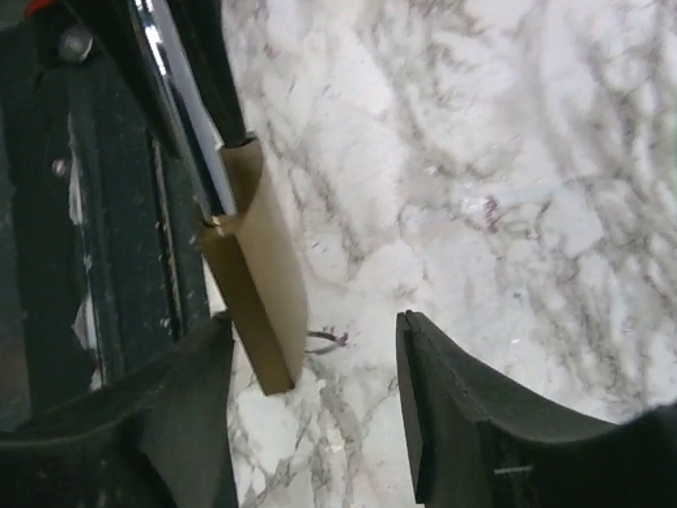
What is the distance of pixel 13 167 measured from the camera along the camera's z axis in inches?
16.50

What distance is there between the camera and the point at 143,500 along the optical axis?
0.266 ft

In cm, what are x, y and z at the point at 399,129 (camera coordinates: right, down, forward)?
(4.3, -8.8, 36.2)

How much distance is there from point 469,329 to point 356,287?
0.08m

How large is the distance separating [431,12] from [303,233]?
7.23 inches

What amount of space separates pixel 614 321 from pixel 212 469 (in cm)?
28.6

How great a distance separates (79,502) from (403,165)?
32.0 centimetres

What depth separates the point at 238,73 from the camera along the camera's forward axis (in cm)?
39.2

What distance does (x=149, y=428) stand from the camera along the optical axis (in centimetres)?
8.3

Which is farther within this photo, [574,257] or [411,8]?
[411,8]

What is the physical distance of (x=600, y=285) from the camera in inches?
12.79

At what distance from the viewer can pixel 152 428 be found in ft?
0.28

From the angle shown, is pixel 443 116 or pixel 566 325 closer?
pixel 566 325

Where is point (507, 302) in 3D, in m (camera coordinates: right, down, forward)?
(0.111, 0.032, 0.335)

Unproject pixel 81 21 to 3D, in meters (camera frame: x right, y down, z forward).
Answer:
(-0.050, -0.045, 0.099)

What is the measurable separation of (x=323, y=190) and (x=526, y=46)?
0.17m

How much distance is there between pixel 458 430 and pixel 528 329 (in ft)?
0.86

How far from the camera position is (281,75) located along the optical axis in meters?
0.38

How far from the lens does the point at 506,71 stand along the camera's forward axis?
352mm

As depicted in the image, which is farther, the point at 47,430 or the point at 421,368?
the point at 421,368

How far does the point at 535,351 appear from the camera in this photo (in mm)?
328

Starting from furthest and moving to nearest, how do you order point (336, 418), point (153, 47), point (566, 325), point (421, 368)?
point (336, 418) > point (566, 325) > point (421, 368) > point (153, 47)

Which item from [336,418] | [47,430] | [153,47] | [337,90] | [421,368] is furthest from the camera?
[337,90]
